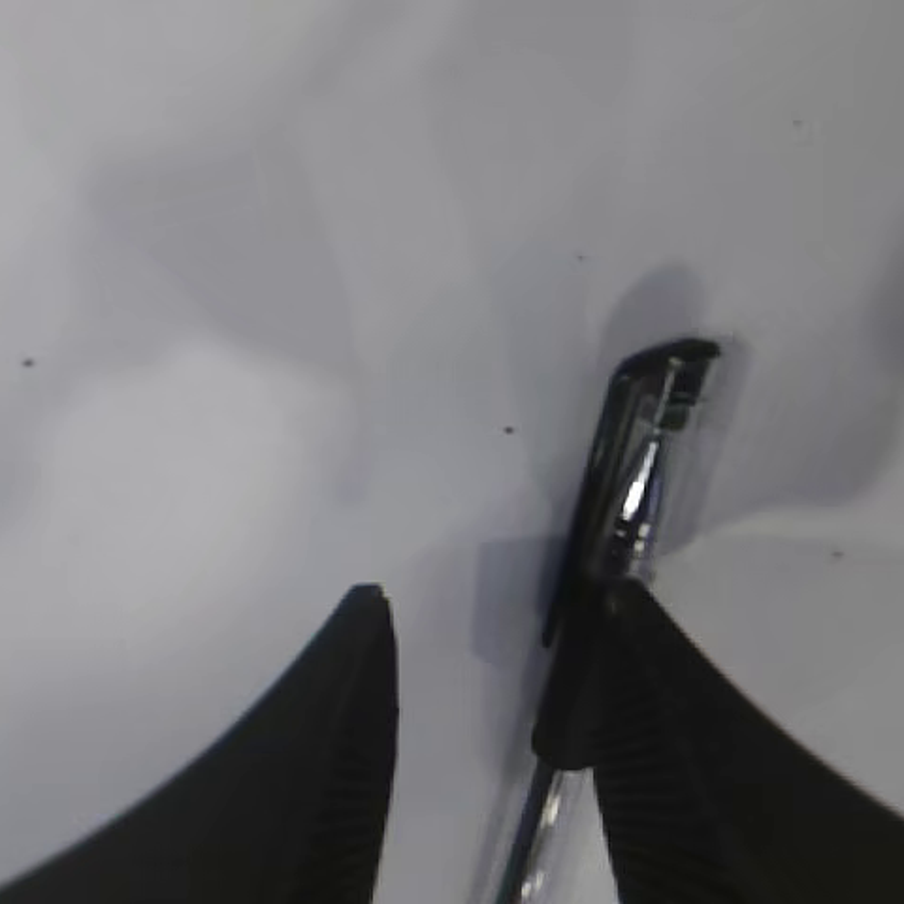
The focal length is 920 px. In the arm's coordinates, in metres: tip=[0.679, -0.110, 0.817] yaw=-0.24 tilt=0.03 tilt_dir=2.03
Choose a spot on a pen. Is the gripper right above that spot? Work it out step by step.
Pen: at (628, 505)
Where the gripper would land: (486, 526)
Error right in the image: about 0.020 m
Error up in the image: about 0.008 m
Image right, in the arm's axes = (cos(yaw), sin(yaw)) = (cos(-0.24), sin(-0.24)) = (0.971, -0.238)
Image up, in the arm's axes = (-sin(yaw), cos(yaw)) = (0.238, 0.971)
Move = error right * image right + error up * image up = 0.020 * (0.971, -0.238) + 0.008 * (0.238, 0.971) = (0.021, 0.003) m
New position = tip + move = (0.679, -0.110) + (0.021, 0.003) = (0.700, -0.107) m
Length of the move = sqrt(0.021^2 + 0.003^2) = 0.021 m
Lined up (within 0.02 m)? 0.021 >= 0.02, so no
